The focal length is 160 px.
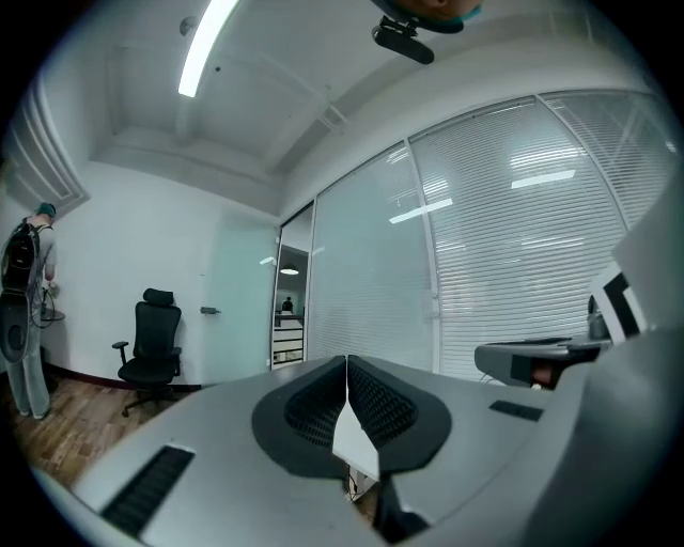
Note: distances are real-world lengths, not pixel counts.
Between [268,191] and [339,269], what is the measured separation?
218.7 cm

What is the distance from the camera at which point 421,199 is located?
0.925 m

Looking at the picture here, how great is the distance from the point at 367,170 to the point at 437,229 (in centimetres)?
89.0

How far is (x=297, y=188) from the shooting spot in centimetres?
221.5

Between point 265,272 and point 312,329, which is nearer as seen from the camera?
point 312,329

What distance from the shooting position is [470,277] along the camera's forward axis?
701mm

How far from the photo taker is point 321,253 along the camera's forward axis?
156.7 centimetres

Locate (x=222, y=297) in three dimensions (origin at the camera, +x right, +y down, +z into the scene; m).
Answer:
(-1.556, 0.281, 1.776)

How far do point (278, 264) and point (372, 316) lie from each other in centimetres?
184.2

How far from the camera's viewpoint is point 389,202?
3.613ft

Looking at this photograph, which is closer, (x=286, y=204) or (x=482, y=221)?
(x=482, y=221)

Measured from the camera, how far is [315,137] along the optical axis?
200.8 centimetres

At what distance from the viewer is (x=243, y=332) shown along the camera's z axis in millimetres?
1900

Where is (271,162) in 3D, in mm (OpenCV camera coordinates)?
(-1233, -1930, 2291)

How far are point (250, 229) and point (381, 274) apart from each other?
2047mm

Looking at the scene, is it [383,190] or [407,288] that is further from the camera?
[383,190]

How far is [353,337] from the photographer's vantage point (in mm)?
1149
